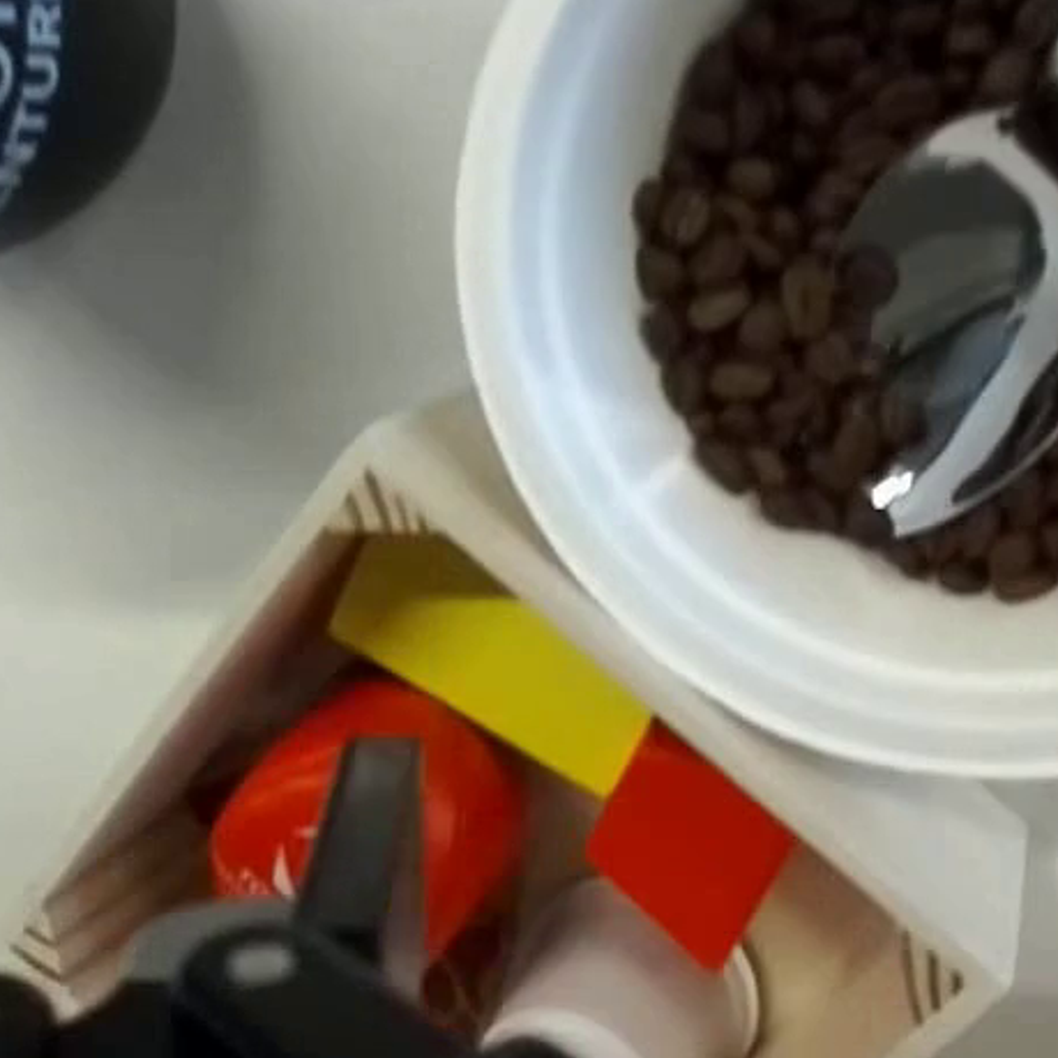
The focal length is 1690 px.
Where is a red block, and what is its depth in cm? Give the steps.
Pixel: (688, 844)
Endpoints: (617, 788), (757, 907)
Apparent span = sqrt((757 - 617)^2 + (907 - 788)^2) = 184 px
Physical span: about 3.1 cm
Depth = focal length * physical span / apparent span = 1690 * 3.1 / 184 = 28.5 cm
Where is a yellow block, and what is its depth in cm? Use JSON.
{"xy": [432, 618], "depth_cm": 30.0}
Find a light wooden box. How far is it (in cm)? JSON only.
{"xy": [923, 902], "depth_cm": 25.6}
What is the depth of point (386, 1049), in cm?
10.3
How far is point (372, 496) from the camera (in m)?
0.264
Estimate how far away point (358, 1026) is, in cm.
10.8
